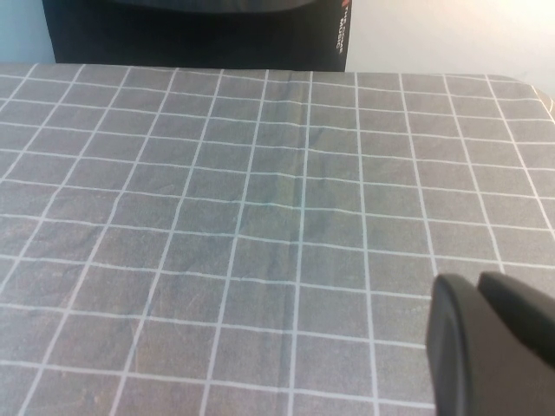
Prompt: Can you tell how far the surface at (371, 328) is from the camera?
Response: Its depth is about 382 millimeters.

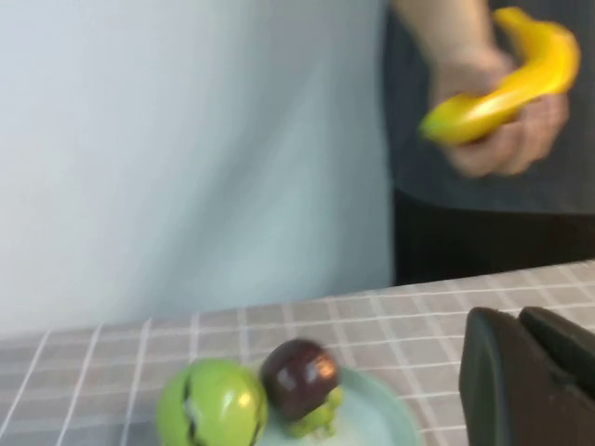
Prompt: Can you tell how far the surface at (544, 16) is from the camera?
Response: Its depth is about 586 millimeters.

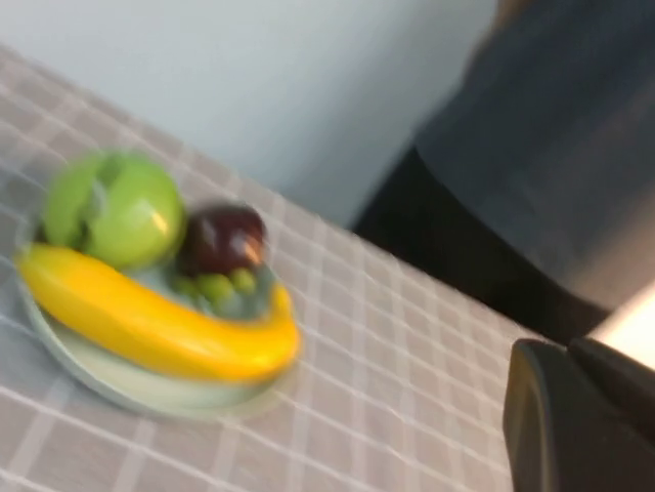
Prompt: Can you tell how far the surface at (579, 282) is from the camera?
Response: Its depth is about 724 millimeters.

